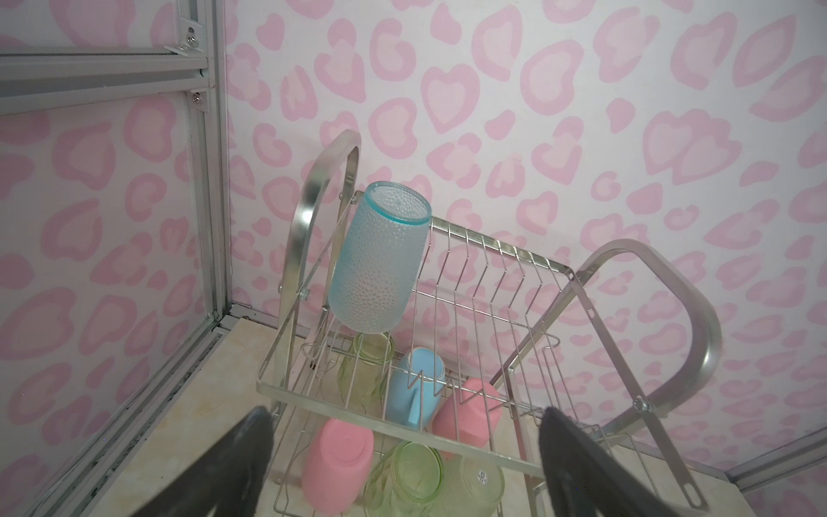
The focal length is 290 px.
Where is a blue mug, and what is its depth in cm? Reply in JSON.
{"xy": [414, 389], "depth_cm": 39.5}
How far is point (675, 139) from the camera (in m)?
0.360
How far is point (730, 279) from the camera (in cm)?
44.1
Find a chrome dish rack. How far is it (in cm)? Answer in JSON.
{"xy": [698, 322], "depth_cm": 22.6}
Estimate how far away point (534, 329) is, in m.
0.428
